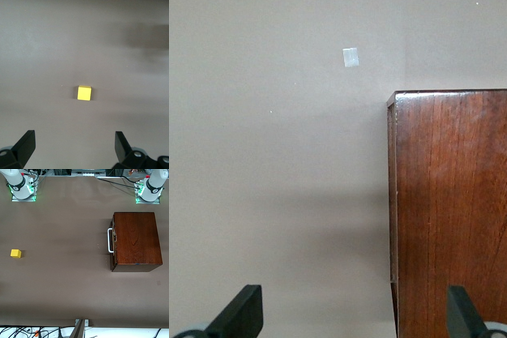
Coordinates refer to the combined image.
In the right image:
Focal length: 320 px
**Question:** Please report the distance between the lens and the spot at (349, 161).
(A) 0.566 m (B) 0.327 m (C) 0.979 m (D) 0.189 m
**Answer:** A

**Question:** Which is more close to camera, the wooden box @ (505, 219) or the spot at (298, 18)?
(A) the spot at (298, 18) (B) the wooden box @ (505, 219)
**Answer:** B

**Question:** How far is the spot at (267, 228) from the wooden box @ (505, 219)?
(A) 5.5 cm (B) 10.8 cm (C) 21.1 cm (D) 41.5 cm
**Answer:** D

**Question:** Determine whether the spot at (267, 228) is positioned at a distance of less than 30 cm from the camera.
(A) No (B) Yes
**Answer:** A

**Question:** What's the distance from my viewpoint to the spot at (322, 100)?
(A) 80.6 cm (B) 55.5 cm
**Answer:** B

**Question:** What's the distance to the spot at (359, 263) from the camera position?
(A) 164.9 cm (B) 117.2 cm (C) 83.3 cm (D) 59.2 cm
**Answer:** D

